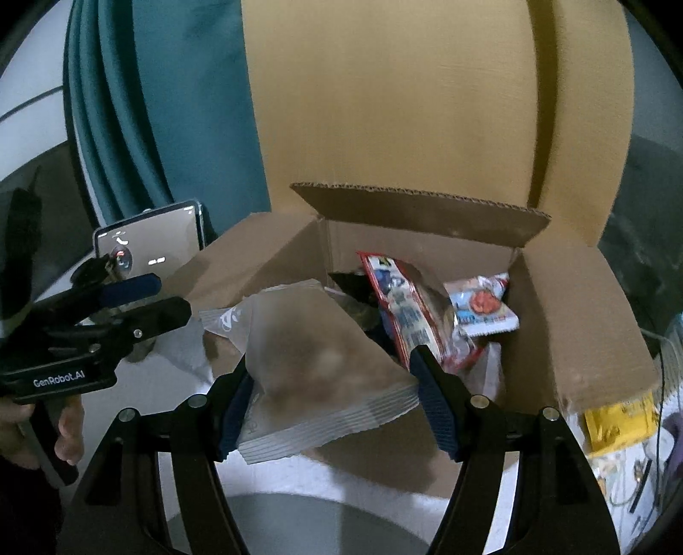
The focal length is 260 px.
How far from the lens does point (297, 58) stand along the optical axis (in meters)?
0.201

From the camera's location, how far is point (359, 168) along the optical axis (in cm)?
27.9

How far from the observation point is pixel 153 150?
32.6cm

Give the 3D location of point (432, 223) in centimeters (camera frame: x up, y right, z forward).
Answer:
(5.9, 10.0, 26.5)

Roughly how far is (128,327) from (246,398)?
0.267ft

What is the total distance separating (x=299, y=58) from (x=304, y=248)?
0.226 m

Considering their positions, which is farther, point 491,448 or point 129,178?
point 129,178

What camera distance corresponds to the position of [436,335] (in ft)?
0.663

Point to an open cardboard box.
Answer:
(567, 324)

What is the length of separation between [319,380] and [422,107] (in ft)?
0.829

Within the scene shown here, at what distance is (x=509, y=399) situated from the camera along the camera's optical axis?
178mm

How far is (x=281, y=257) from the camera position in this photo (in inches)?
11.02

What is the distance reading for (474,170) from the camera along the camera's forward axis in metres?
0.233

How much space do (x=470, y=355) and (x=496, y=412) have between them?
157 millimetres

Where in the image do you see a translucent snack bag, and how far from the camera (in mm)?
[315,363], 97 mm

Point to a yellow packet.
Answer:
(619, 423)

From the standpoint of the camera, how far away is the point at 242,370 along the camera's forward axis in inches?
3.56

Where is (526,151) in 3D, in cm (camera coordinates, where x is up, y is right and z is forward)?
(13.1, 19.4, 19.7)

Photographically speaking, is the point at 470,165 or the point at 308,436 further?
the point at 470,165

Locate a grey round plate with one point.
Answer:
(307, 529)

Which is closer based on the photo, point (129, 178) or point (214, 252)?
point (214, 252)
